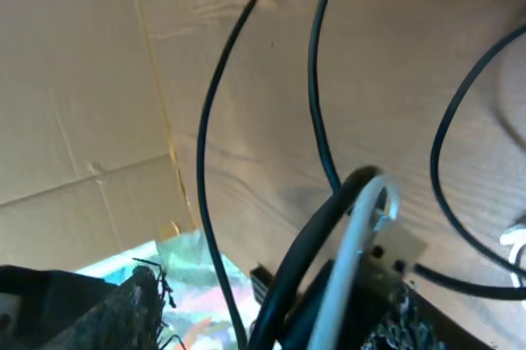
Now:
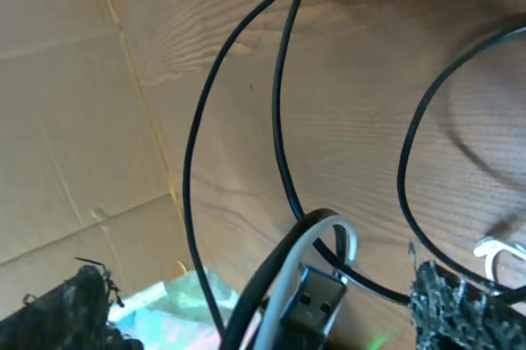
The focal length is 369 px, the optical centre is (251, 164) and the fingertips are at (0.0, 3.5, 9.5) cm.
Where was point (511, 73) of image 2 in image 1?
out of view
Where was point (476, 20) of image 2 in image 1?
out of view
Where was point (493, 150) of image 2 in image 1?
out of view
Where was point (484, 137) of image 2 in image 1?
out of view
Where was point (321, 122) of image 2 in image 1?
[347, 90]
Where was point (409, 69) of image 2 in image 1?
[460, 36]
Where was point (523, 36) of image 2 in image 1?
out of view
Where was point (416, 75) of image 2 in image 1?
[467, 43]
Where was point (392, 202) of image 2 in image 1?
[413, 180]
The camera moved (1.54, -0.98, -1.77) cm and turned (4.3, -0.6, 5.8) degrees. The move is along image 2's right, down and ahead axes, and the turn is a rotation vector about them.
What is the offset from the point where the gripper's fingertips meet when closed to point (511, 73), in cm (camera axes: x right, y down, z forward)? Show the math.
Same point in image 1: out of view, so can't triangulate
Estimated depth ≈ 18.7 cm
Right of the camera ≈ 13.3 cm
Down from the camera ≈ -4.7 cm
From the fingertips = (right, down, depth) − fingertips = (13.3, -4.7, 18.7) − (0.0, 3.5, 9.5) = (13.3, -8.2, 9.2) cm
Between the fingers? no
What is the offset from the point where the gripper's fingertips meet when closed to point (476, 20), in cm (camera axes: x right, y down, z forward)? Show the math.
Same point in image 1: out of view, so can't triangulate
Estimated depth ≈ 19.2 cm
Right of the camera = (x − centre x) × depth ÷ focal length = (476 − 251) × 19.2 ÷ 369 = 11.7 cm
Down from the camera = (y − centre y) × depth ÷ focal length = (20 − 164) × 19.2 ÷ 369 = -7.5 cm
From the fingertips = (right, down, depth) − fingertips = (11.7, -7.5, 19.2) − (0.0, 3.5, 9.5) = (11.7, -11.0, 9.7) cm
Between the fingers? no
